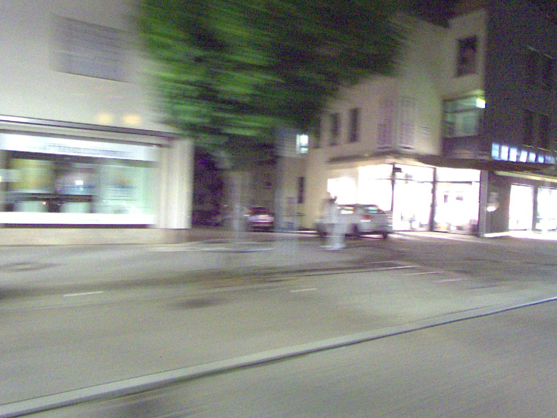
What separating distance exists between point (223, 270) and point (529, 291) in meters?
5.54

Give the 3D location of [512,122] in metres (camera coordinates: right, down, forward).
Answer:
(11.69, -4.16, 20.28)

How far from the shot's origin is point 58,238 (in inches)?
399

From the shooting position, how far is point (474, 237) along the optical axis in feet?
55.0

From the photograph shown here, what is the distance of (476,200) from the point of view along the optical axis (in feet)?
60.4

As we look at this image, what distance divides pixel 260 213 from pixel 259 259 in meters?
15.7

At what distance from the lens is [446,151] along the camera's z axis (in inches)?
804

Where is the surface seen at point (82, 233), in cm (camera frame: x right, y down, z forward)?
(-529, 65, 1045)

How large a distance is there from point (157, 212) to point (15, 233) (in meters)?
3.58

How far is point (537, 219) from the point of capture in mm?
23267

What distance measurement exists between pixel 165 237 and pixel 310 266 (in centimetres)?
510

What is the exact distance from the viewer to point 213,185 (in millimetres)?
44865

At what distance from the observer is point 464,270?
9.00 m

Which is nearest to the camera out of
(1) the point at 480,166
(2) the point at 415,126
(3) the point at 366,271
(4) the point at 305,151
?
(3) the point at 366,271

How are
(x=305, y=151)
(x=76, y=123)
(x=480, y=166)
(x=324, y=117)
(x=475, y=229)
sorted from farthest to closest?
(x=305, y=151) → (x=475, y=229) → (x=480, y=166) → (x=76, y=123) → (x=324, y=117)

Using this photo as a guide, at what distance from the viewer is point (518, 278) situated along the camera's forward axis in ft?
26.9

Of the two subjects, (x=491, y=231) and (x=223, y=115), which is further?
(x=491, y=231)

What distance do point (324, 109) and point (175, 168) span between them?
5.90 metres

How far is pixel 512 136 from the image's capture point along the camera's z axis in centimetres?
2030

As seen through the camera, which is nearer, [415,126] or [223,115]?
[223,115]

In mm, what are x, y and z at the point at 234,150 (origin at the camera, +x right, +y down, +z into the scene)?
(-793, -1004, 7032)

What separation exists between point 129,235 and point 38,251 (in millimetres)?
2744

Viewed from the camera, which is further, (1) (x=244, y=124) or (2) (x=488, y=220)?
(2) (x=488, y=220)
